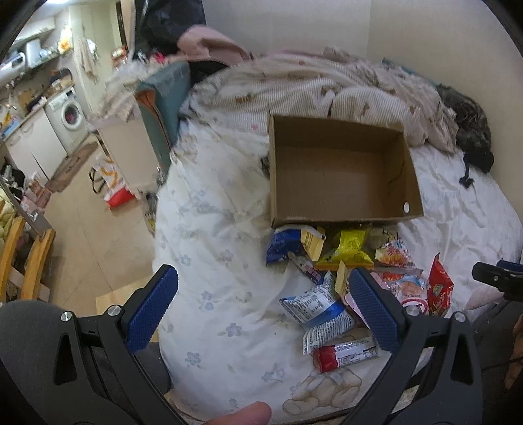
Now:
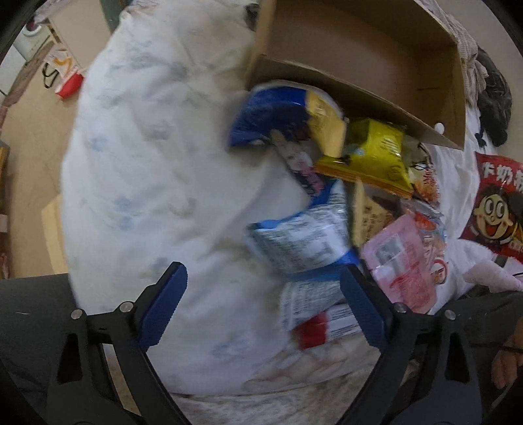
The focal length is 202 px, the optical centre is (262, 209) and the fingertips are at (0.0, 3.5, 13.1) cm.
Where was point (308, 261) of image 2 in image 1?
[311, 312]
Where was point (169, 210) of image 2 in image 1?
[236, 298]
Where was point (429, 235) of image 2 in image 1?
[394, 283]
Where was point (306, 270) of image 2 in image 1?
[312, 318]
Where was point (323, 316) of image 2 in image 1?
[331, 349]
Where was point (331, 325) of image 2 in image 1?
[338, 354]
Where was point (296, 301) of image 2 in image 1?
[310, 337]
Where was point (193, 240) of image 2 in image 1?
[250, 313]
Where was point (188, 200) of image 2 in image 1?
[246, 293]
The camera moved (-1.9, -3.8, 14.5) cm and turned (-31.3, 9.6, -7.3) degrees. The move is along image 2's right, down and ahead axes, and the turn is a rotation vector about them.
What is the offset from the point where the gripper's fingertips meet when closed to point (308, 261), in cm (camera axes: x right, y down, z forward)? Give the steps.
In image 1: (311, 312)
Lens distortion: too large to triangulate
Estimated depth ≈ 12.9 cm
Right of the camera ≈ 3.0 cm
Down from the camera ≈ 3.5 cm
From the fingertips = (right, down, depth) − fingertips = (3.0, 3.5, 12.9) − (0.0, 3.5, 13.1) = (3.0, 0.0, -0.2) cm
Would closing now pinch that exact spot? maybe
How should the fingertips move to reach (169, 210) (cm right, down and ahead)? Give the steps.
In image 1: (236, 298)
Lens distortion: too large to triangulate
Estimated depth ≈ 15.7 cm
Right of the camera ≈ -7.8 cm
Down from the camera ≈ 0.0 cm
From the fingertips = (right, down, depth) − fingertips = (-7.8, 0.0, 15.7) − (0.0, 3.5, 13.1) = (-7.8, -3.5, 2.6) cm
Would closing now pinch that exact spot? no
